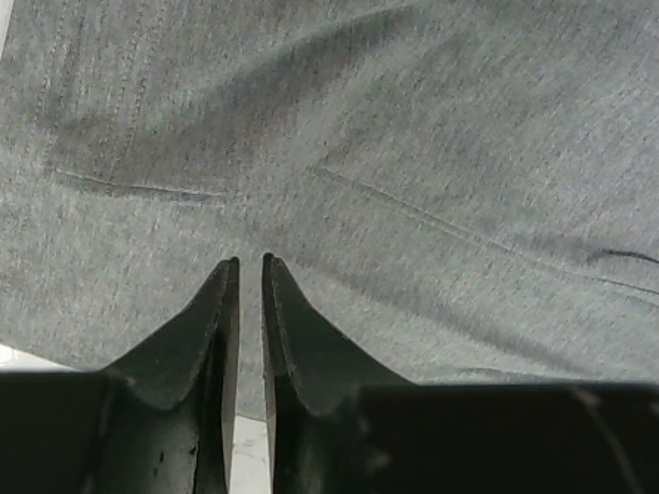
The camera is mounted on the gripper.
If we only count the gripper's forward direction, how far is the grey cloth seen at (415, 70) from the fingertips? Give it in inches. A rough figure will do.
3

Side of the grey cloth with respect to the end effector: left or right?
right

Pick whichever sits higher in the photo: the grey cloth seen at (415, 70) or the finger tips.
the grey cloth seen at (415, 70)

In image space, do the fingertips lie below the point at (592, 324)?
no

